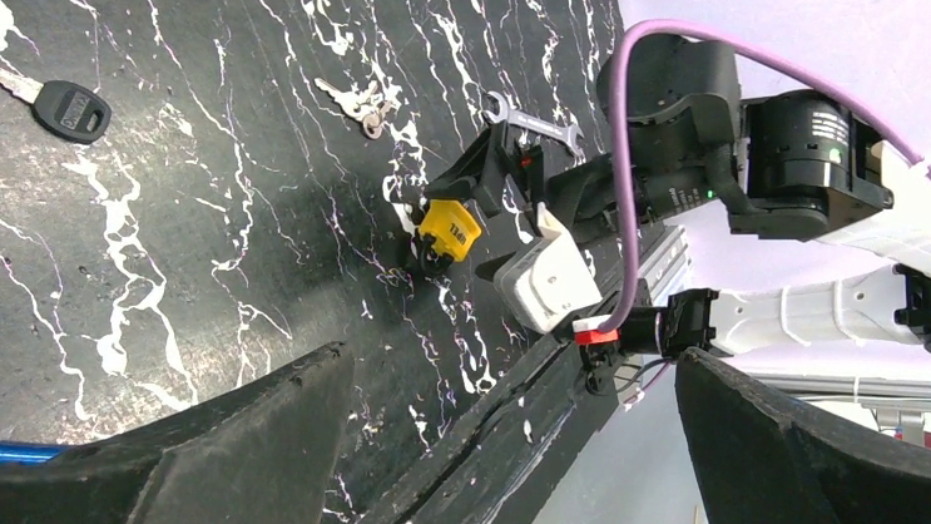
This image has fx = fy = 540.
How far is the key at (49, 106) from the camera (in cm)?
26.4
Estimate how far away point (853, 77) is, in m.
0.705
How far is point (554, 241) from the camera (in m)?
0.309
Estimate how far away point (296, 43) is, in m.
0.364
